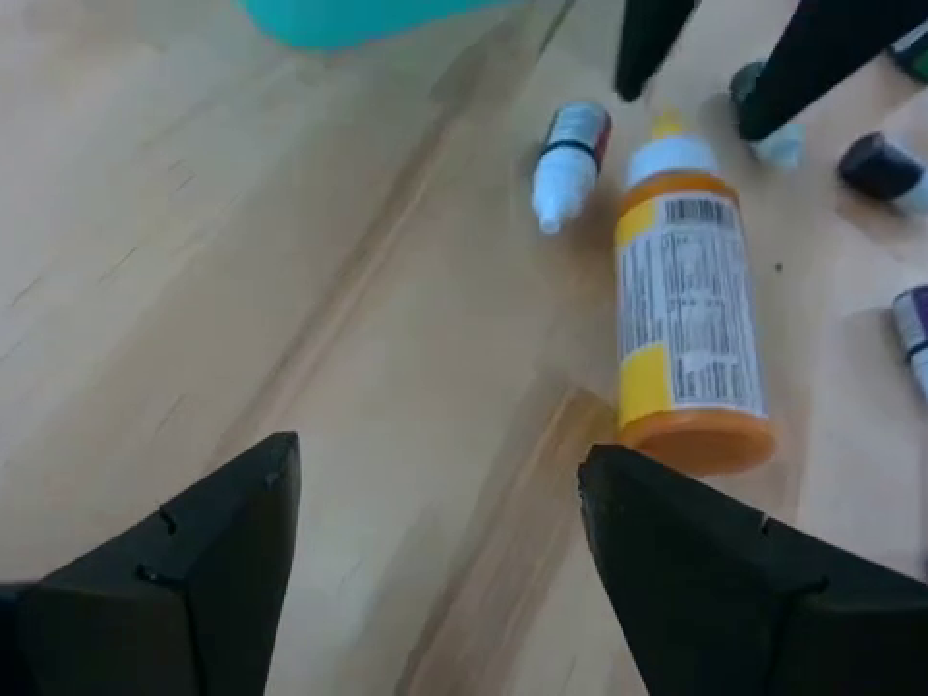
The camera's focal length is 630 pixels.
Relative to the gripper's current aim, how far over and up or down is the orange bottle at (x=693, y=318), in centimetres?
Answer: right by 6.5 cm and up by 1.1 cm
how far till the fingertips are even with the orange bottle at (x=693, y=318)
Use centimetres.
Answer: 5.2 cm
